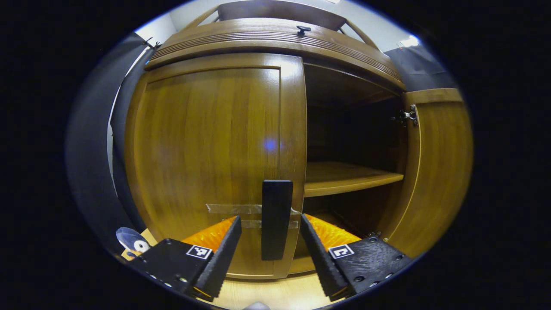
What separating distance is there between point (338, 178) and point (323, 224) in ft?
0.403

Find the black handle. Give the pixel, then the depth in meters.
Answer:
(275,219), 0.136 meters

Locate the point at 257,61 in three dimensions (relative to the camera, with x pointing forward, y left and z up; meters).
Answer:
(0.130, 0.021, 0.133)

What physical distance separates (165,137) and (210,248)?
0.145 m

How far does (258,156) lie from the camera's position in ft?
0.478

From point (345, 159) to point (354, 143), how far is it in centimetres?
7.8

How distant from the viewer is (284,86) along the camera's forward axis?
5.47 inches

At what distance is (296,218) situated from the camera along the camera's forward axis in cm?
15.4

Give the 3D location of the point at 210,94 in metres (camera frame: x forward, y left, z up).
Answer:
(0.130, 0.072, 0.079)

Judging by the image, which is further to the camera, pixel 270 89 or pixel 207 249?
pixel 270 89

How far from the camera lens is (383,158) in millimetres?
263

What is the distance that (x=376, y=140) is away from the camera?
28.6 centimetres

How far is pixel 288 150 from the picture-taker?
0.148 meters

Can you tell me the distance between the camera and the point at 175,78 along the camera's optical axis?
0.117 metres

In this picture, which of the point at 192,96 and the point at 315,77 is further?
the point at 315,77

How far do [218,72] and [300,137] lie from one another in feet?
0.438

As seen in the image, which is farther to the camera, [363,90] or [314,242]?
[363,90]

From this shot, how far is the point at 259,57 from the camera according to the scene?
0.425 ft
